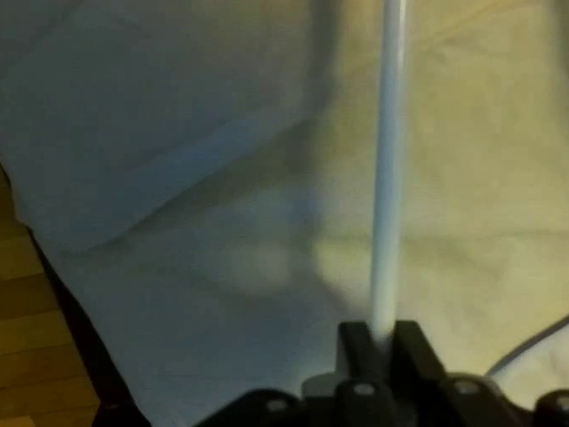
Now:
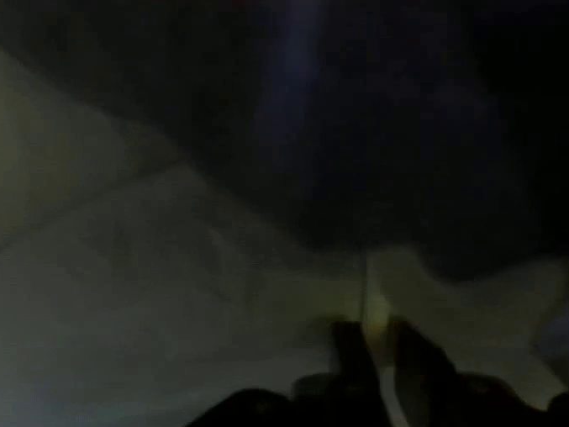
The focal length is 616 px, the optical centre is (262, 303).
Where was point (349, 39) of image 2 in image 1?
out of view
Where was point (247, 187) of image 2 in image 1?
out of view
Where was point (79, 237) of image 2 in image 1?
out of view
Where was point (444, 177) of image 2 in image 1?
out of view
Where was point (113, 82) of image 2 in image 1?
out of view
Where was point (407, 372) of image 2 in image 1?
on the gripper
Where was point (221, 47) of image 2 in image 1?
out of view
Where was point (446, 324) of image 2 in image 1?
out of view
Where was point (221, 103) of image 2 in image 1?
out of view
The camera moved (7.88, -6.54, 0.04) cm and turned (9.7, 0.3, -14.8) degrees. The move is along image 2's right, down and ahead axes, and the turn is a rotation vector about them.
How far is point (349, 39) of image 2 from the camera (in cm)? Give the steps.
Same point in image 1: out of view, so can't triangulate
Depth by eye ≈ 15.0 cm
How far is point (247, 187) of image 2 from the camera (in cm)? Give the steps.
Same point in image 1: out of view, so can't triangulate
Depth by eye ≈ 17.0 cm
